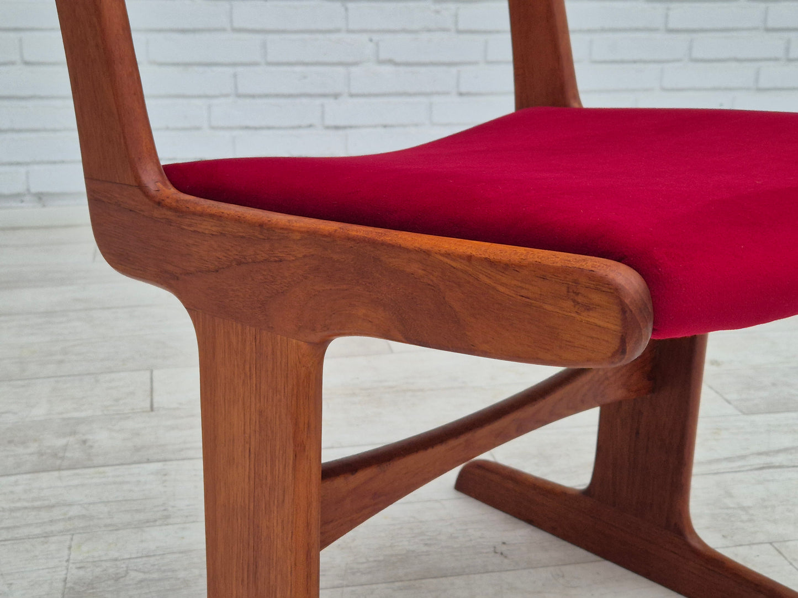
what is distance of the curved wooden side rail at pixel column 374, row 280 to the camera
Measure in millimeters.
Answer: 827 millimeters
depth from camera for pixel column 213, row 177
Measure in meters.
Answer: 0.952 meters
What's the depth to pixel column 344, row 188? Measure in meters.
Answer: 0.894 meters
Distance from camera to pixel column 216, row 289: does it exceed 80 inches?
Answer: no
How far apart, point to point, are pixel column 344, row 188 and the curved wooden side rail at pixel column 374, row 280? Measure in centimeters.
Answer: 9.4 centimeters
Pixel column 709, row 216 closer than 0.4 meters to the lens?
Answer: no
